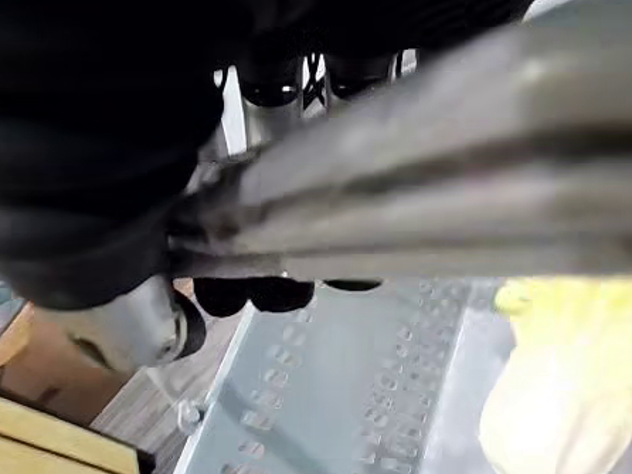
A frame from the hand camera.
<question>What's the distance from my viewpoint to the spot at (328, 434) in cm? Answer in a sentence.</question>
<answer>The camera is 26.4 centimeters from the spot at (328, 434).</answer>
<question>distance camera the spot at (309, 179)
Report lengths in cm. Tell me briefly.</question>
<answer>Estimated at 7.5 centimeters.</answer>
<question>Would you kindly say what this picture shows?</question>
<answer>It shows a close, blurry view past dark and metallic-looking parts towards a light grey surface with rows of holes.</answer>
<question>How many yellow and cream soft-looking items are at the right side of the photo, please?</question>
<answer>Just one.</answer>
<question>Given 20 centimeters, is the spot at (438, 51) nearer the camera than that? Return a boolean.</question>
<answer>true</answer>
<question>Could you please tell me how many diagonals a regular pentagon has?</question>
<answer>Five diagonals.</answer>
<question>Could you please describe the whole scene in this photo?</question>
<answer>A large, blurred grey and black object, which looks like part of the gripper or something very close to the camera, fills much of the upper view. Below it is a pale grey panel with rows of holes or slots. A soft-looking yellow and cream item is at the right, and a brown box-like shape and a yellowish edge are at the lower left.</answer>
